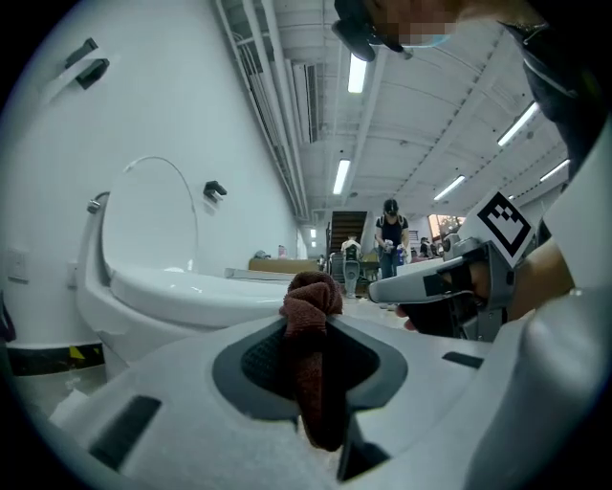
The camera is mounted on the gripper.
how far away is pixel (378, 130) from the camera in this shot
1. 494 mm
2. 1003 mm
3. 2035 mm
3.
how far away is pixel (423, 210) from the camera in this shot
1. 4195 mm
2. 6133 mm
1.
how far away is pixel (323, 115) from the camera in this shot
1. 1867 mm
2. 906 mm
1.
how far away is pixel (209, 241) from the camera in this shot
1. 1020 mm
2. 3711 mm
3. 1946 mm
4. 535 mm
1.
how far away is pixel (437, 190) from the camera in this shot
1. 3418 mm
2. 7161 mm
1.
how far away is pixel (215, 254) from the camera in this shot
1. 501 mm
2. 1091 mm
2.
